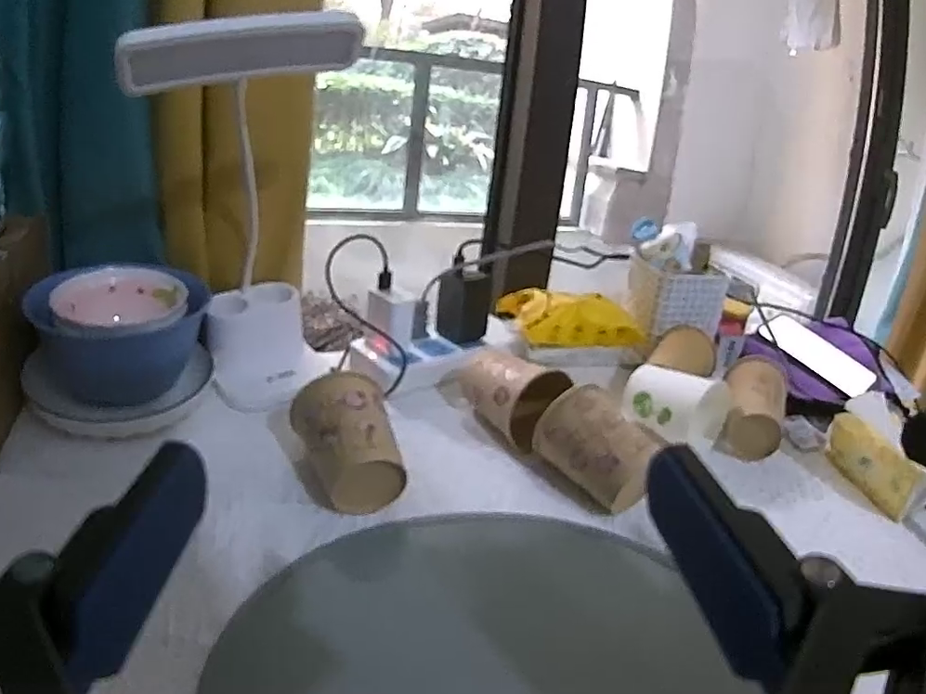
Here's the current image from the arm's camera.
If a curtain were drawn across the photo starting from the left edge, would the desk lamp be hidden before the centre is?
yes

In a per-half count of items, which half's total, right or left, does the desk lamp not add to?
right

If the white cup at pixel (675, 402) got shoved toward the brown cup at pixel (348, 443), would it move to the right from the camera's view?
no

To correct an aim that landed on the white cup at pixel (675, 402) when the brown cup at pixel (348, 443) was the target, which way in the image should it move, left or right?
left

